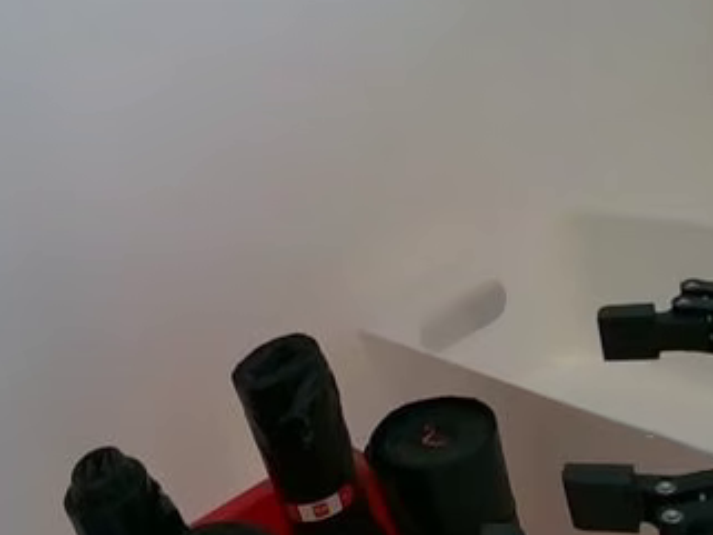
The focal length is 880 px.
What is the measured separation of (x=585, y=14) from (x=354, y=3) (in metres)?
0.207

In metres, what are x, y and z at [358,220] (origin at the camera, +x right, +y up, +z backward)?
(0.000, 0.032, -0.604)

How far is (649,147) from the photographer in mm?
749

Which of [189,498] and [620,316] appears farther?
[189,498]

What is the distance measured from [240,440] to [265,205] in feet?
0.521

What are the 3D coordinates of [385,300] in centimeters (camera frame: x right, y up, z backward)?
(1.8, -2.2, -57.8)

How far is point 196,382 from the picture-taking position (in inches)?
21.89

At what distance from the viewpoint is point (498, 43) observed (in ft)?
2.112

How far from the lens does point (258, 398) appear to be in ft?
1.284

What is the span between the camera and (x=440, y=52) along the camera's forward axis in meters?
0.617

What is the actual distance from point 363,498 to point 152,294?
187 millimetres

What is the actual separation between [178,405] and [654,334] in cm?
33.8

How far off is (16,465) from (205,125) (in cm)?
23.2

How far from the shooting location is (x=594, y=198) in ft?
2.379

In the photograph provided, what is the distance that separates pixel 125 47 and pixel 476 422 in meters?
0.306

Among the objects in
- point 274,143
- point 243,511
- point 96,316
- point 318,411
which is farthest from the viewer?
point 274,143

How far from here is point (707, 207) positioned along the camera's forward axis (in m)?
0.803

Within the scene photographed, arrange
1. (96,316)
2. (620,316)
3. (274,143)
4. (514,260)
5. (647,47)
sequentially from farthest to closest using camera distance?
(647,47) → (514,260) → (274,143) → (96,316) → (620,316)

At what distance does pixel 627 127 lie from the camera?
730mm

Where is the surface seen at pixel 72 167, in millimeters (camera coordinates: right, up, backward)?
(-162, 57, -487)

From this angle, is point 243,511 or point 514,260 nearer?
point 243,511

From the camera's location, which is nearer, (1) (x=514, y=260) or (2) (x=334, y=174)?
(2) (x=334, y=174)

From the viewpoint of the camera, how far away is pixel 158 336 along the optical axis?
536 mm
